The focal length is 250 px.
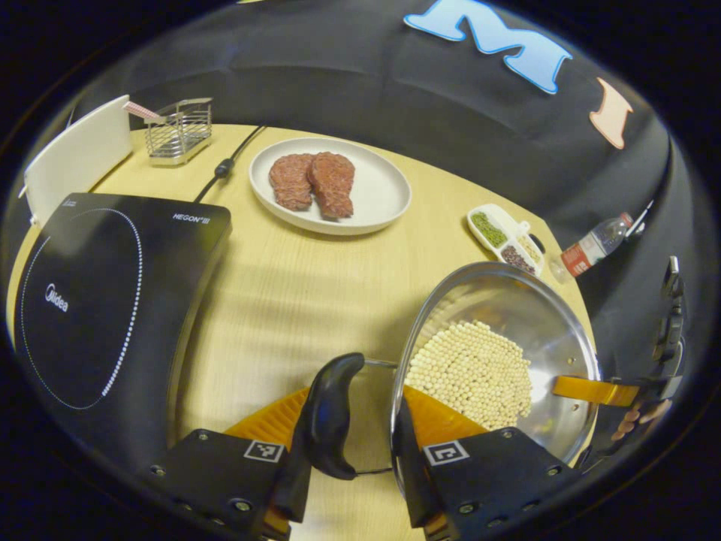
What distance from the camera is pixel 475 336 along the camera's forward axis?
213mm

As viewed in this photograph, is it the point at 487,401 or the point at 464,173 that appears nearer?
the point at 487,401

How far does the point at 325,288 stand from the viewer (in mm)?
219

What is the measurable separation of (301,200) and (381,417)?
25.6 centimetres

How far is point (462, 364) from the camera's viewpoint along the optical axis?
0.616 ft

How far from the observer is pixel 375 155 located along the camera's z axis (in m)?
0.337

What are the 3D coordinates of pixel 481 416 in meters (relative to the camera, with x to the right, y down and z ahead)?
(0.108, 0.145, 0.154)

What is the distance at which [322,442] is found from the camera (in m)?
0.073

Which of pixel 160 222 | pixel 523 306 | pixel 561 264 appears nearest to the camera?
pixel 160 222

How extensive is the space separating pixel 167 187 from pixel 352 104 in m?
0.366

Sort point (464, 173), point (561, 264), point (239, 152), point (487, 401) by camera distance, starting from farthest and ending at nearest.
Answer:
point (464, 173)
point (561, 264)
point (239, 152)
point (487, 401)

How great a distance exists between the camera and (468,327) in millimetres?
217

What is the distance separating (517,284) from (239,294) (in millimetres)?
269

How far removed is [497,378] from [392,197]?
0.283 meters

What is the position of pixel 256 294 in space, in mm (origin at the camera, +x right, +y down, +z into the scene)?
(-90, 23, 194)

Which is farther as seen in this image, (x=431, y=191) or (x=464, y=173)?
(x=464, y=173)

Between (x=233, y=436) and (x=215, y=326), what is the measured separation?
0.126 meters

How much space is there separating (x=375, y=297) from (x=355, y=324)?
38mm

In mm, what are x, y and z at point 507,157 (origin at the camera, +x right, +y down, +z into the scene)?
(350, -308, 432)

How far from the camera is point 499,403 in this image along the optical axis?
6.60 inches

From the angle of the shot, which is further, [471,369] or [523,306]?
[523,306]

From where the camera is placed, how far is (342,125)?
1.328 feet

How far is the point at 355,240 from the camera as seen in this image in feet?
0.870
